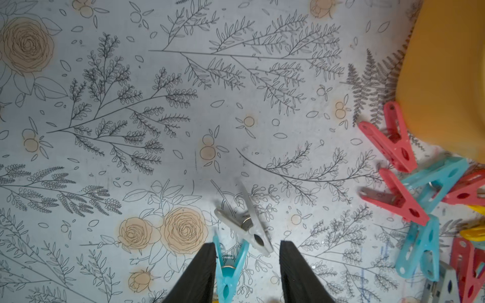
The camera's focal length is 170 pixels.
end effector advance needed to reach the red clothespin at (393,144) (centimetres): 6.2
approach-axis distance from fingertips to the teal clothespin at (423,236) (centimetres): 3.4
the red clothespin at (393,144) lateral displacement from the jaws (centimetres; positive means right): +11.9
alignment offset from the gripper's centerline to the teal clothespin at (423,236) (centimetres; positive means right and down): [+14.9, +3.5]
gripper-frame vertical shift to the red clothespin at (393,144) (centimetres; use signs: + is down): -3.1
